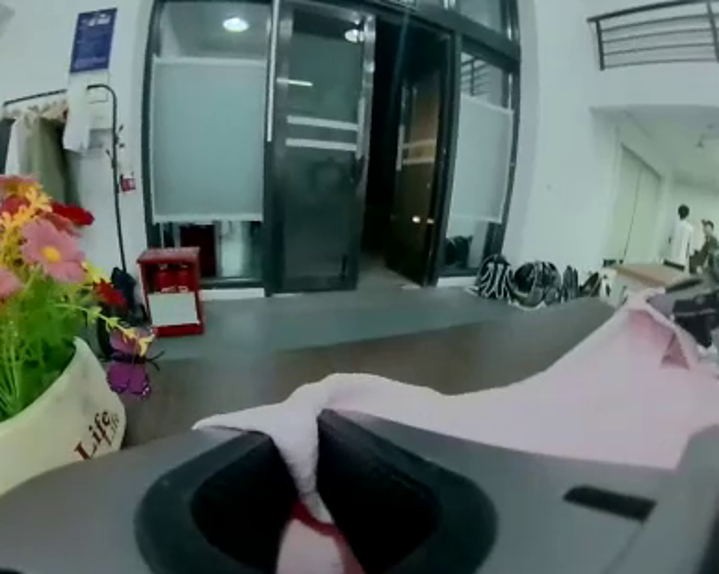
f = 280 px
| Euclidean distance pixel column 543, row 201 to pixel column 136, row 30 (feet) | 12.8 |
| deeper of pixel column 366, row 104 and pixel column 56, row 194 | pixel column 366, row 104 |
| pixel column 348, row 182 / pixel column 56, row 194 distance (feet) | 6.7 |
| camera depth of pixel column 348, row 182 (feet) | 7.3 |
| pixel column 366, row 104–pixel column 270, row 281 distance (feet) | 5.4 |
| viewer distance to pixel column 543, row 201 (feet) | 9.2 |
